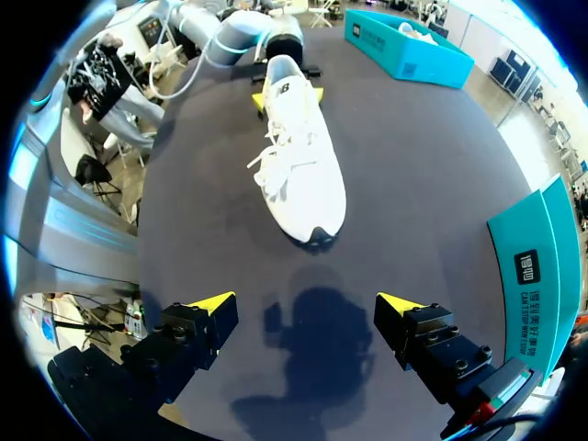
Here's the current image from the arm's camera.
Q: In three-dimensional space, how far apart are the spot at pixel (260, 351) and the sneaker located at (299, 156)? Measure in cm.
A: I'd say 24.4 cm.
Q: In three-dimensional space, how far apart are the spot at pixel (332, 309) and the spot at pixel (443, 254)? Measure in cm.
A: I'd say 18.2 cm.
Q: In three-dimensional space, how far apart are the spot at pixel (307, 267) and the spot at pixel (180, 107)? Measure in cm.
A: I'd say 53.3 cm.
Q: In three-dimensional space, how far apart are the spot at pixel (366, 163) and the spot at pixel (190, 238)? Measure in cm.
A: I'd say 29.7 cm.
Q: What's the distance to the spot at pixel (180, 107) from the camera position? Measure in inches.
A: Roughly 14.8 in from the viewpoint.
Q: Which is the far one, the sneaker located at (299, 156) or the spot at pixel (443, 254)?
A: The spot at pixel (443, 254).
